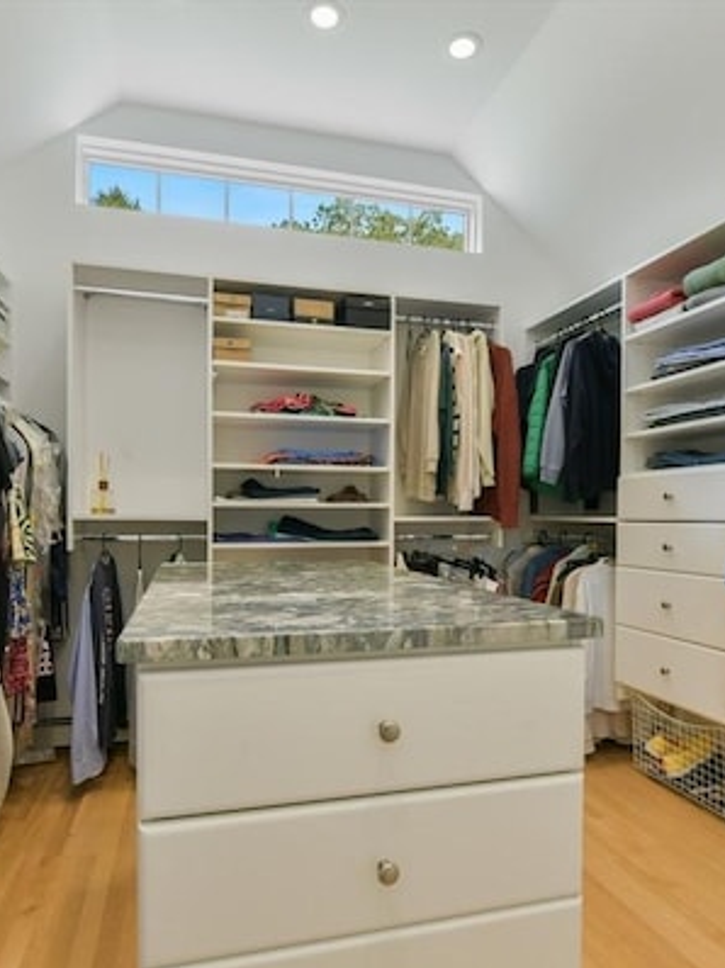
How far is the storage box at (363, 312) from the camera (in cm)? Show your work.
Edge pixels: (335, 310), (391, 314)
Real size ≈ 26.9 cm
Size in the image = sqrt((391 - 335)^2 + (314 - 310)^2) = 56 px
Focal length ≈ 640 px
Depth = focal length * real size / size in the image = 640 * 26.9 / 56 = 307.4 cm
